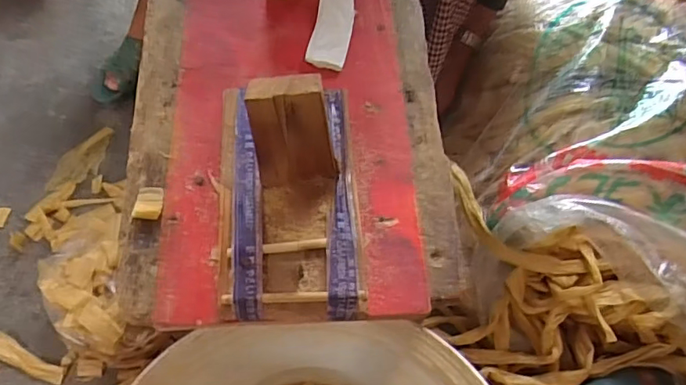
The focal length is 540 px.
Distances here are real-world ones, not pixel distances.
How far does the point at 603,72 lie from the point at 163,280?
64.0cm

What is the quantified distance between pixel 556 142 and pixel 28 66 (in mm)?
879

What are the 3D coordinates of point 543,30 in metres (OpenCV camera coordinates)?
(0.278, -0.225, 0.748)

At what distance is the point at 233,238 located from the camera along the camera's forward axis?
12.75 inches

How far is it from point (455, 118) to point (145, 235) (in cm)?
56.3

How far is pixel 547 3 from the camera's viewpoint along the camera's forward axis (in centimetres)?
75.7

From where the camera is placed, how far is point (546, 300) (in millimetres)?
691

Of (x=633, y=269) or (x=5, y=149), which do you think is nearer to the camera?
(x=633, y=269)

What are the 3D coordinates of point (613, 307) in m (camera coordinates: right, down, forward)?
(0.339, 0.144, 0.678)

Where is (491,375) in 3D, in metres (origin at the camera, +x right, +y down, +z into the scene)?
(0.186, 0.229, 0.677)

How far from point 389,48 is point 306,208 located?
16.7 centimetres

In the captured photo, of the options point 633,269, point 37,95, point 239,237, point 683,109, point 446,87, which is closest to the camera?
point 239,237

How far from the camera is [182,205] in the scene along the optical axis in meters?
0.356

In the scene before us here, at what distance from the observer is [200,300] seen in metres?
0.327

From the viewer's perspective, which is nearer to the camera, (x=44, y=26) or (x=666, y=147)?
(x=666, y=147)

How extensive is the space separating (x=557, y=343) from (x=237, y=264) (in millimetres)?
495

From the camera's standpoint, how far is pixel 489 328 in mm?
707

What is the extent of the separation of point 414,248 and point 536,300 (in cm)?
41.3

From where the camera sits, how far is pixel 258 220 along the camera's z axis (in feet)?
1.082

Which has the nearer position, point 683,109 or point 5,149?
point 683,109

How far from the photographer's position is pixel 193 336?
0.395 metres

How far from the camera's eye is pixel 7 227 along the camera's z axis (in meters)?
0.810

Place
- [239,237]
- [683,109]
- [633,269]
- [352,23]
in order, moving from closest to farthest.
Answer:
1. [239,237]
2. [352,23]
3. [633,269]
4. [683,109]
